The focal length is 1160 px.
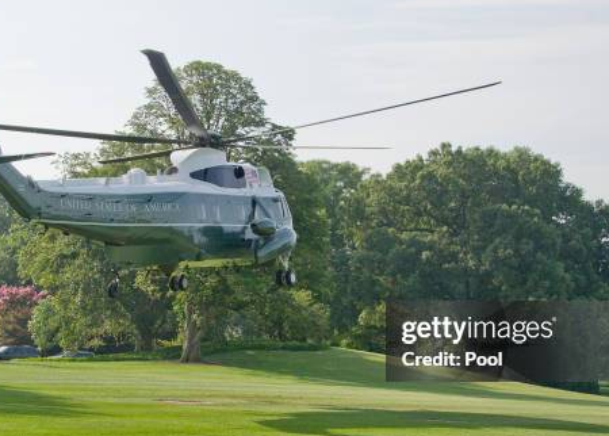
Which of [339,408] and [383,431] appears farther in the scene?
[339,408]

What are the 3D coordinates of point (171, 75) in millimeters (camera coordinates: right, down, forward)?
(-4764, -5101, 41614)

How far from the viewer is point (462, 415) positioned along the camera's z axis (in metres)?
39.2

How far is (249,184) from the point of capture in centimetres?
4467

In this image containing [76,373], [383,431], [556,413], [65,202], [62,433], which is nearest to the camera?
[62,433]

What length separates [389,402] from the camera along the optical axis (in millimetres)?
45620

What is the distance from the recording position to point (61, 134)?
1444 inches

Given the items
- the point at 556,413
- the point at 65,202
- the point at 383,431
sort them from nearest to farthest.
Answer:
the point at 383,431
the point at 65,202
the point at 556,413

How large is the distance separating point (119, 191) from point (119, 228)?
1.23m

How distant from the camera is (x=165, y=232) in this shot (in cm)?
4090

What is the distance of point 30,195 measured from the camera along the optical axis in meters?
36.3

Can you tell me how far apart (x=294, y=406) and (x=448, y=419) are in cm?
526

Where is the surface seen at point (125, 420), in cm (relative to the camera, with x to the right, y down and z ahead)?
(-465, 524, 3000)

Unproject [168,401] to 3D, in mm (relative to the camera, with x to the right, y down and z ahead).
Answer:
(-4455, 6005, 37909)

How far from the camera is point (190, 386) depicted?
168 feet

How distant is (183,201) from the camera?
41517 mm

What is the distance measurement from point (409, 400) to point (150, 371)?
88.2 ft

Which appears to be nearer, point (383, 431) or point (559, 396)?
point (383, 431)

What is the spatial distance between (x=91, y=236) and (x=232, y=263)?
26.4ft

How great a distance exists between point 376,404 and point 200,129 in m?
12.4

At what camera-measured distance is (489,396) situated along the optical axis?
6216 cm

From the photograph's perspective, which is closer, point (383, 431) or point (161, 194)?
point (383, 431)

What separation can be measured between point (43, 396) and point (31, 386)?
6131 millimetres
